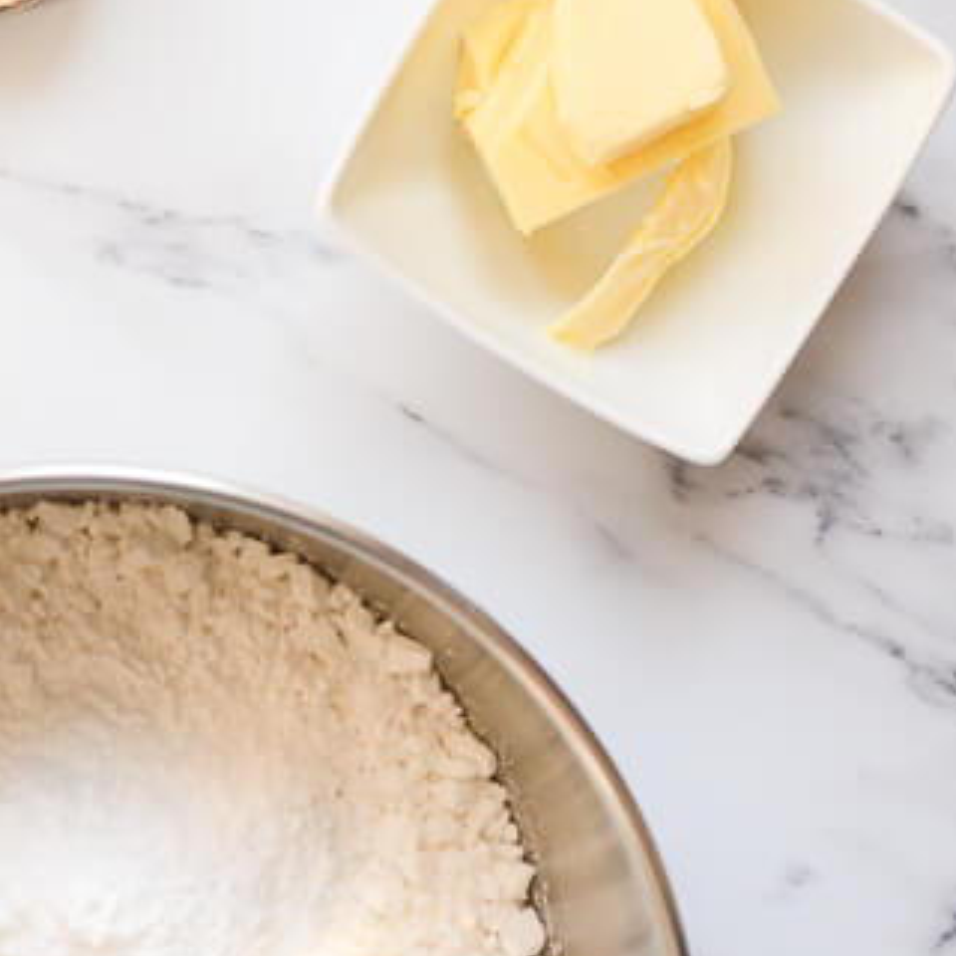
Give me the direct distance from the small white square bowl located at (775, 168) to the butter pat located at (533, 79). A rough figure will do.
58 mm
